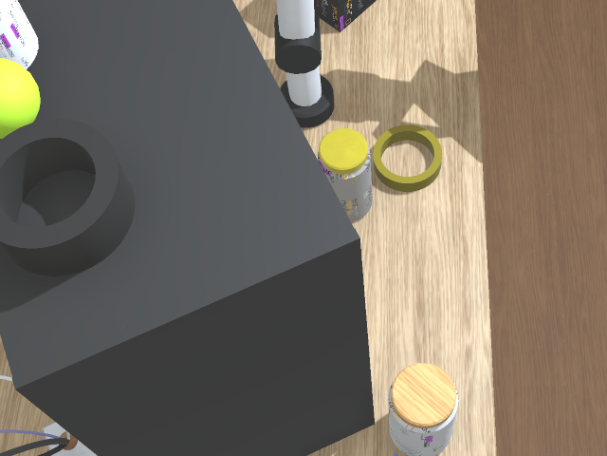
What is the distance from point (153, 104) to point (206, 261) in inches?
6.10

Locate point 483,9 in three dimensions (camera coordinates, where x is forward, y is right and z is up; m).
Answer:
(2.273, 0.452, 0.549)

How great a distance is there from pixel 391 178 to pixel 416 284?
15.7 cm

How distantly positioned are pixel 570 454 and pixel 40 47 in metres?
1.36

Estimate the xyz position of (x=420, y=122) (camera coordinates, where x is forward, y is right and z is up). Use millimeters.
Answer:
(1333, 173, 156)

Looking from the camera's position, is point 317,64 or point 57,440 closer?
point 57,440

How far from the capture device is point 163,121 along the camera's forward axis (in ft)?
2.43

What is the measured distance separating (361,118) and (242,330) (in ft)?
2.24

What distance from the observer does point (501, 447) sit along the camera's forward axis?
1.77m

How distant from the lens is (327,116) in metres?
1.34

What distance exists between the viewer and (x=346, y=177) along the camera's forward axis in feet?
3.79

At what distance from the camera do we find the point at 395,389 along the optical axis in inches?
39.43

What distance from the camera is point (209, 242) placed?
684 mm

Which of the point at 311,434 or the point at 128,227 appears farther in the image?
the point at 311,434

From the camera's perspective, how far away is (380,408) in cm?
114.3

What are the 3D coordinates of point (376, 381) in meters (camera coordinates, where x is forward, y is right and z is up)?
(1.159, 0.093, -0.196)

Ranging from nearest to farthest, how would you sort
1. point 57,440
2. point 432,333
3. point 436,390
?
1. point 436,390
2. point 57,440
3. point 432,333

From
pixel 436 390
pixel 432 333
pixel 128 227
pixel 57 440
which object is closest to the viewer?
pixel 128 227

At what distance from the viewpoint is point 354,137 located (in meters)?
1.16

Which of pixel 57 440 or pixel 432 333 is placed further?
pixel 432 333

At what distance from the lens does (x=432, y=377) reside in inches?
39.51

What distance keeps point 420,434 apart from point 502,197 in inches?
43.72

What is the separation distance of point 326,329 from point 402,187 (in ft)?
1.67
